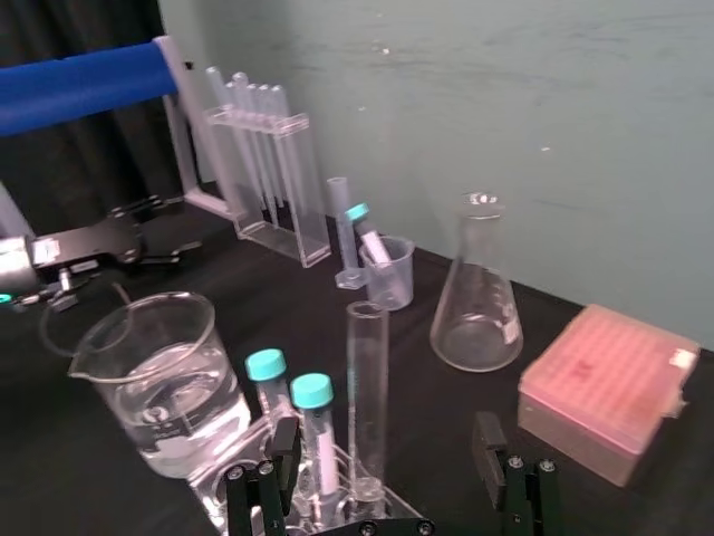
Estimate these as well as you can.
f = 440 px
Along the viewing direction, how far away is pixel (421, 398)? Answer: 15 in
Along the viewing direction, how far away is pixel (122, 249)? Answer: 18 in
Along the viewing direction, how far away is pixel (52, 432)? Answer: 16 in
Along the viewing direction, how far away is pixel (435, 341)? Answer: 16 in
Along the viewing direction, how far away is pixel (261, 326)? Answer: 19 in
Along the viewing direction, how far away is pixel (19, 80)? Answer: 21 in
